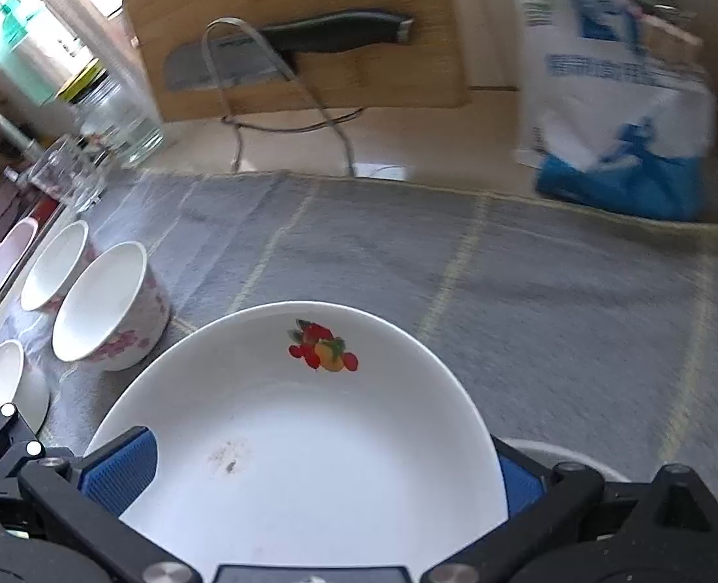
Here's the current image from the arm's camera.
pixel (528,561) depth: 61 millimeters
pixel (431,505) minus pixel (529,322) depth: -120 millimeters
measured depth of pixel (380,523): 137 millimeters
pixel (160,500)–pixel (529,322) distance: 197 millimeters
